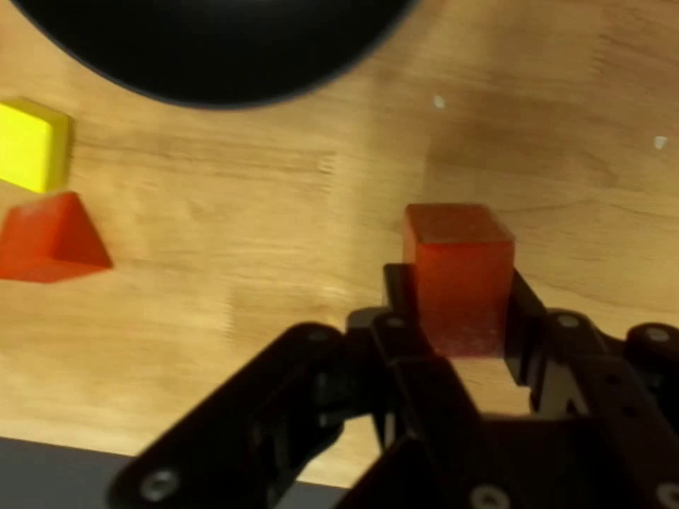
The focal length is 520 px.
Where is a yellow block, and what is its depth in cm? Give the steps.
Pixel: (23, 144)
Opposite edges: (25, 188), (31, 101)
Size in the image = sqrt((31 - 25)**2 + (188 - 101)**2) = 87 px
Real size ~ 4.2 cm
Distance from the camera = focal length * real size / size in the image = 520 * 4.2 / 87 = 25.1 cm
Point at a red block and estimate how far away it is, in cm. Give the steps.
Pixel: (465, 283)
Opposite edges: (414, 281), (512, 281)
Size in the image = 512 - 414 = 98 px
Real size ~ 2.8 cm
Distance from the camera = focal length * real size / size in the image = 520 * 2.8 / 98 = 14.9 cm
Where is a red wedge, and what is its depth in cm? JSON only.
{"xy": [44, 243], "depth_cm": 25.2}
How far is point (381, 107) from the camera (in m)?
0.25
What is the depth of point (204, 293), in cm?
29.4
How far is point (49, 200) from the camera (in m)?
0.27
